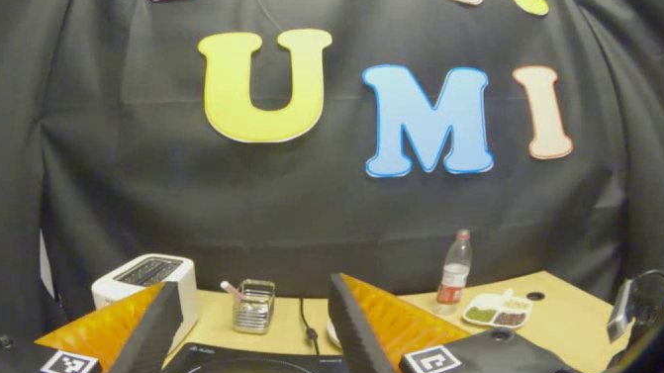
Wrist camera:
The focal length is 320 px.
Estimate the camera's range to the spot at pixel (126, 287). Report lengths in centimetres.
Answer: Roughly 42.9 cm.
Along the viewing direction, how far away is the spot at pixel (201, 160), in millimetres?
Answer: Roughly 733 mm.
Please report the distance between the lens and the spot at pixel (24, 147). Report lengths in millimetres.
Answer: It's about 556 mm away.
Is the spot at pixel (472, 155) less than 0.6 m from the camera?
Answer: no
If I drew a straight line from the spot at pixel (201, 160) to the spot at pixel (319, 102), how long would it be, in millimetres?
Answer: Close to 340 mm.
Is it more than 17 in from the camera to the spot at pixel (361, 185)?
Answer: yes
